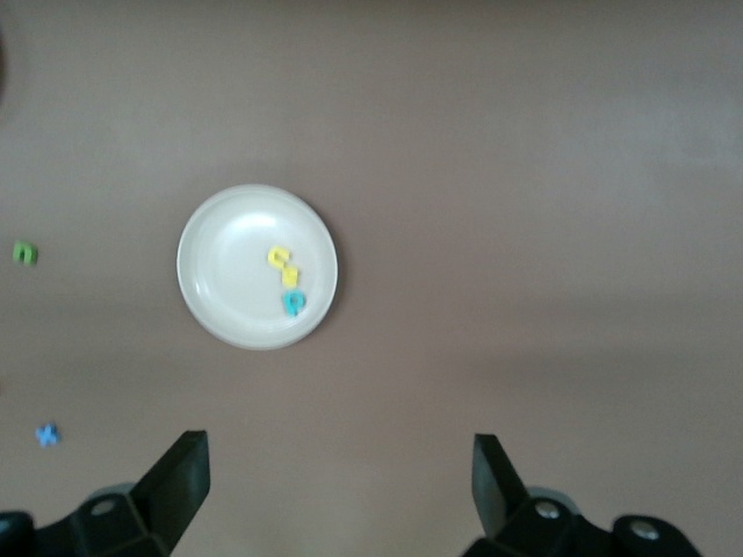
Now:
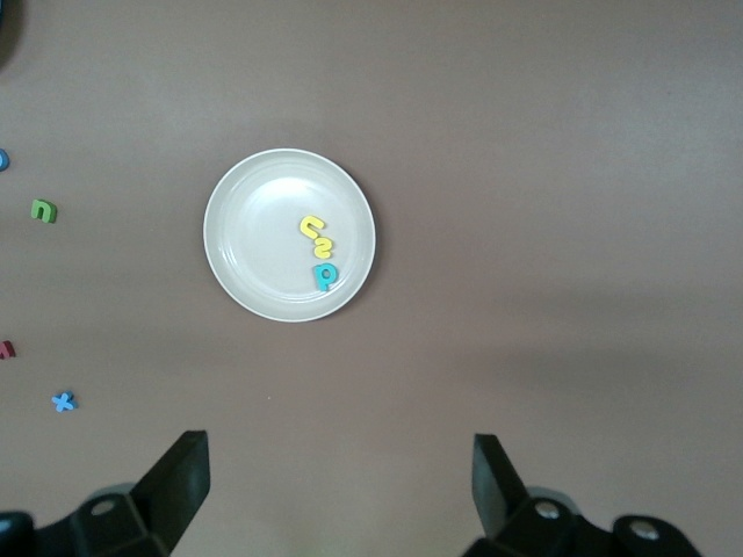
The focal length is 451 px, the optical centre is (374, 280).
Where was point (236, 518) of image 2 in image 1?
[219, 540]
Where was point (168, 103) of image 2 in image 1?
[141, 149]
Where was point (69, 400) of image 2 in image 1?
[52, 432]
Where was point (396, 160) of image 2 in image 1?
[354, 193]
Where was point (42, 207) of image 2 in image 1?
[23, 251]
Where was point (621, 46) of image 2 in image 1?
[551, 83]
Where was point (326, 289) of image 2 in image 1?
[295, 315]
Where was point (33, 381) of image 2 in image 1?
[16, 416]
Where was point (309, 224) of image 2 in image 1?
[276, 255]
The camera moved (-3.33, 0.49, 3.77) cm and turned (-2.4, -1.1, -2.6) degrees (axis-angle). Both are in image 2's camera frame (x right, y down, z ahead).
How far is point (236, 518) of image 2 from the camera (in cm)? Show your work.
In image 1: (219, 540)
Lens distortion: small
With the camera's turn undone = (219, 540) rotated by (2.4, 1.1, 2.6) degrees = (221, 507)
Shift in x = 221 - 236 = -15 px
Pixels from centre = 221 - 374 = -153 px
Depth = (focal length * move right - pixels from centre * move ahead) / shift = (451 * (-3.33) - (-153) * 3.77) / (-15) = (-1501.83 - (-576.81)) / (-15) = -925.02 / (-15) = 61.7 cm
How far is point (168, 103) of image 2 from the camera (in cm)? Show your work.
In image 1: (141, 149)
Lens distortion: small
With the camera's turn undone = (141, 149) rotated by (2.4, 1.1, 2.6) degrees = (155, 119)
Shift in y = 119 - 103 = 16 px
Pixels from centre = 119 - 280 = -161 px
Depth = (focal length * move down - pixels from centre * move ahead) / shift = (451 * 0.49 - (-161) * 3.77) / 16 = (220.99 - (-606.97)) / 16 = 827.96 / 16 = 51.7 cm
